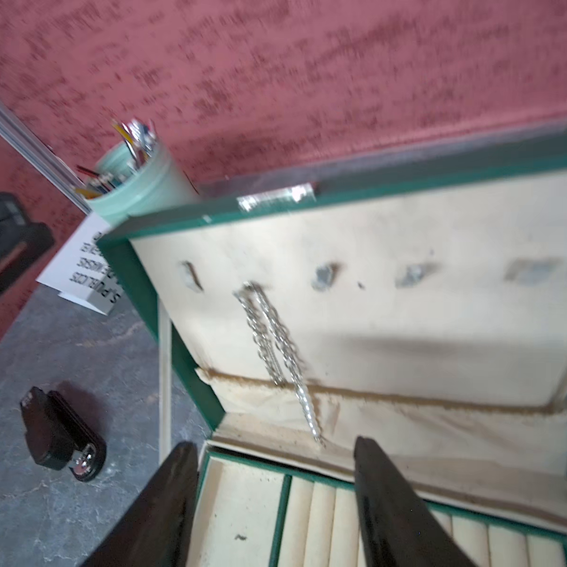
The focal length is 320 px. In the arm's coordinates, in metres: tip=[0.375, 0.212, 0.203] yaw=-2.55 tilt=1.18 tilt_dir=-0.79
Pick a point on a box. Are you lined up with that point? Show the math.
Box: at (467, 282)
Spot straight below the gripper: (377, 516)
Error right in the image ≈ 0.073 m
Error up in the image ≈ 0.060 m
Image right, in the arm's axes = (cos(yaw), sin(yaw)) = (cos(-2.55), sin(-2.55)) = (-0.830, -0.558)
Image up, in the arm's axes = (-sin(yaw), cos(yaw)) = (0.558, -0.830)
Move = error right · image right + error up · image up = 0.073 · (-0.830, -0.558) + 0.060 · (0.558, -0.830) = (-0.027, -0.091) m
Target = tip + move = (0.375, 0.212) + (-0.027, -0.091) = (0.348, 0.121) m
Length of the move = √((-0.027)² + (-0.091)²) = 0.095 m
Lined up (within 0.02 m)? 0.095 ≥ 0.02, so no
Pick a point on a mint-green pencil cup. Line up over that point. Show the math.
Mint-green pencil cup: at (158, 187)
Spot straight below the gripper: (377, 516)
Error right in the image ≈ -0.160 m
Error up in the image ≈ 0.269 m
Image right, in the arm's axes = (cos(yaw), sin(yaw)) = (cos(-2.55), sin(-2.55)) = (-0.830, -0.558)
Image up, in the arm's axes = (-sin(yaw), cos(yaw)) = (0.558, -0.830)
Move = error right · image right + error up · image up = -0.160 · (-0.830, -0.558) + 0.269 · (0.558, -0.830) = (0.283, -0.134) m
Target = tip + move = (0.375, 0.212) + (0.283, -0.134) = (0.658, 0.078) m
Length of the move = √(0.283² + (-0.134)²) = 0.313 m
Lined up before moving (within 0.02 m)? 0.313 ≥ 0.02, so no
